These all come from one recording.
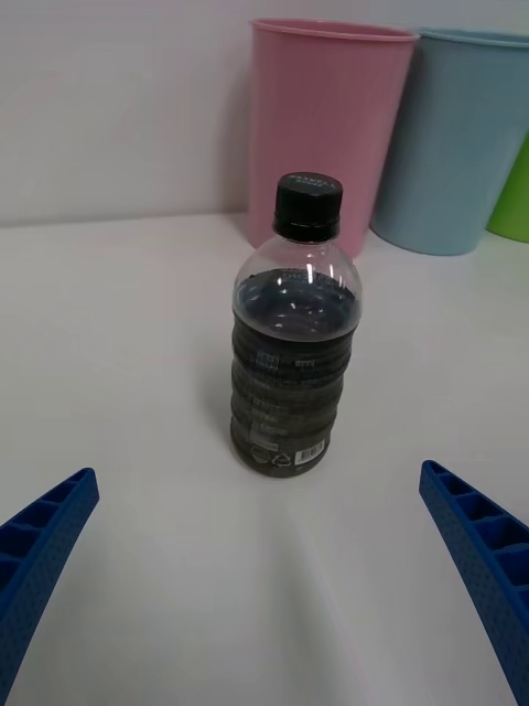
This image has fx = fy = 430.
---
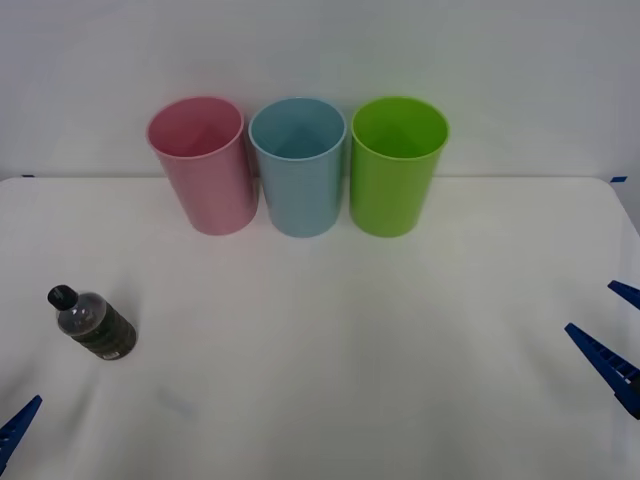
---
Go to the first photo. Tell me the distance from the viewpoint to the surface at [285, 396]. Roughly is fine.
24 cm
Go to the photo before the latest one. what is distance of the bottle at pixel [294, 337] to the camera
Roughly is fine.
21 cm
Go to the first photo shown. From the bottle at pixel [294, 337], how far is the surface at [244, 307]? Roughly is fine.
3 cm
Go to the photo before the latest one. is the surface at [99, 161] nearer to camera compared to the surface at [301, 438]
No
